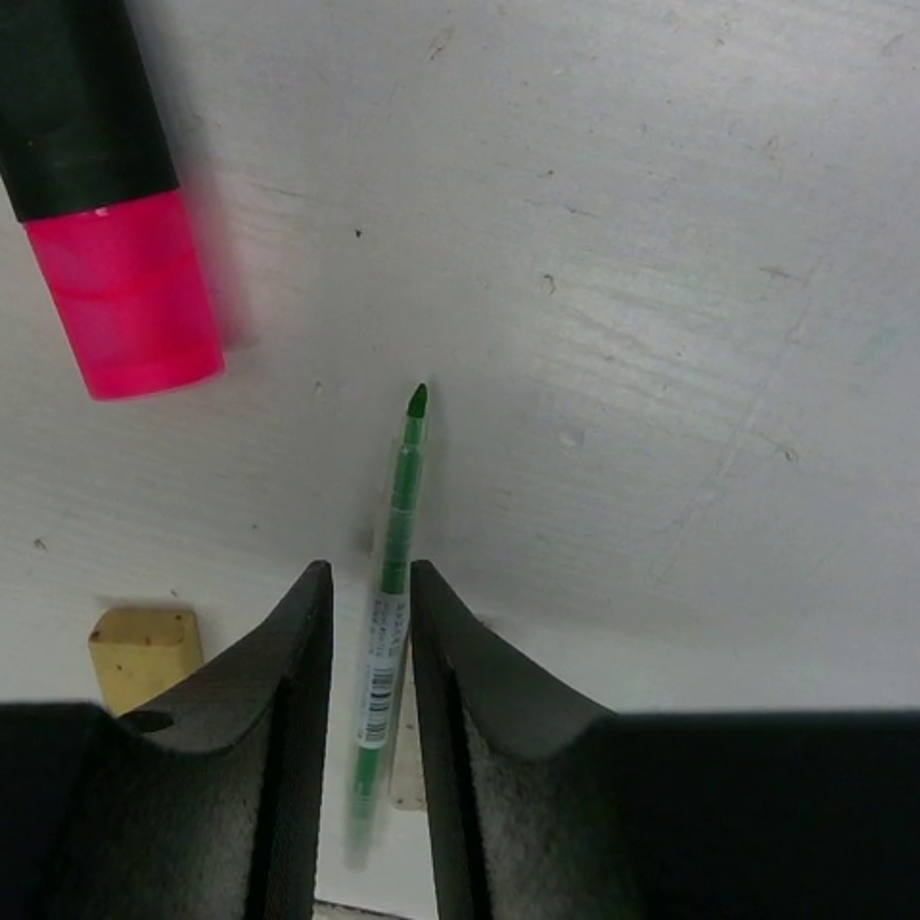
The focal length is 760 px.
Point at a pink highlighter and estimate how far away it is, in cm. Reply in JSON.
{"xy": [54, 75], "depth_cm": 10.8}
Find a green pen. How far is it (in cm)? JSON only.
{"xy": [391, 604], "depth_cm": 16.5}
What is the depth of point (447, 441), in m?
0.150
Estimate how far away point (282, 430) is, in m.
0.151
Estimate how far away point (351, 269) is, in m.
0.134
